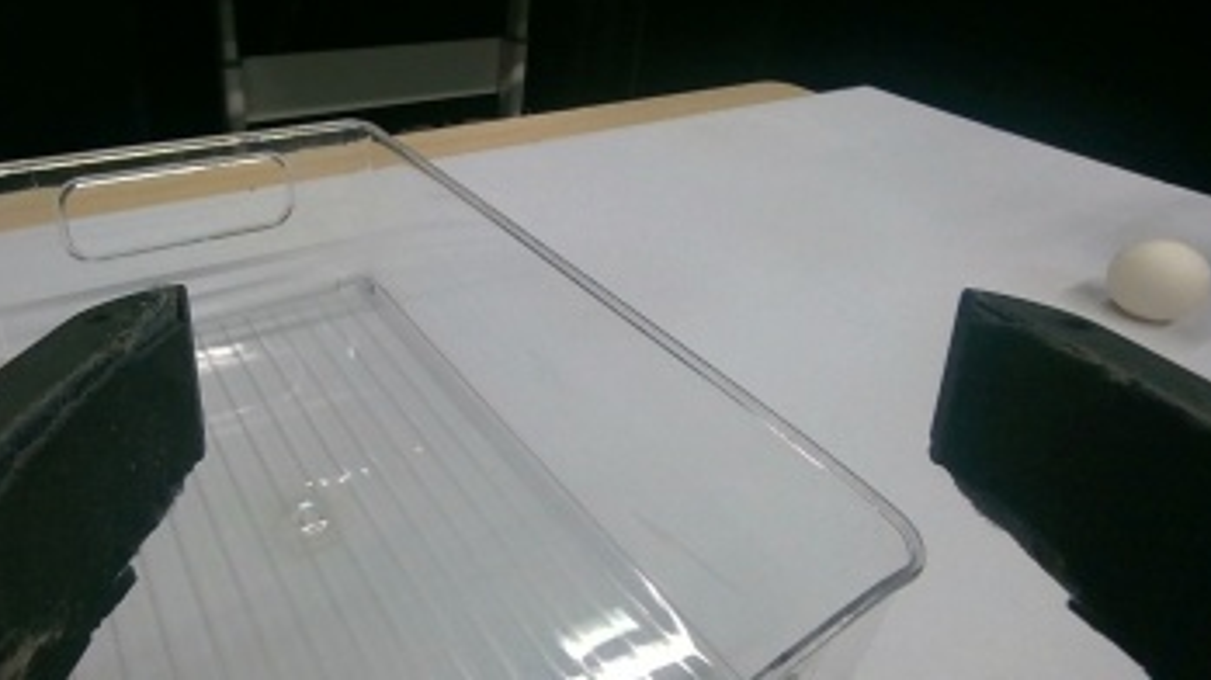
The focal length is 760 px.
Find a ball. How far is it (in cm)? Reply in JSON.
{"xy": [1160, 275], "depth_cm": 36.2}
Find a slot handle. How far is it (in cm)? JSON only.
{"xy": [175, 206], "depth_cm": 40.6}
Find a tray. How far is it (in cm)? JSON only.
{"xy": [425, 435], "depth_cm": 27.0}
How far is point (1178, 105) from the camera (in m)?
0.62
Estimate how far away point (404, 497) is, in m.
0.24
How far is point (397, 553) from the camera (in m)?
0.23
